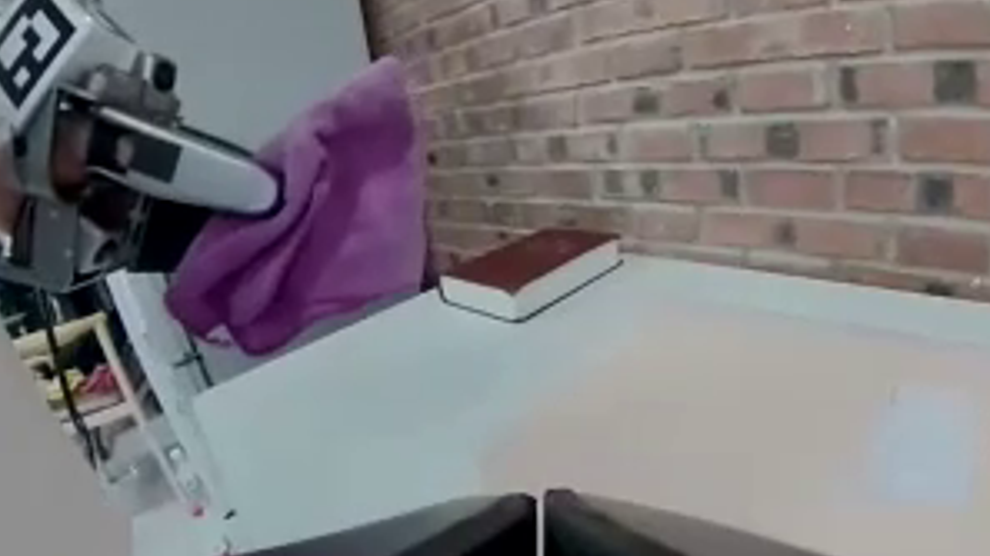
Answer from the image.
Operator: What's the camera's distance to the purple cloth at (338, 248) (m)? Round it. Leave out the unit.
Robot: 0.25
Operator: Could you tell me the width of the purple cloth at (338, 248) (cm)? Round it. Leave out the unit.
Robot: 10
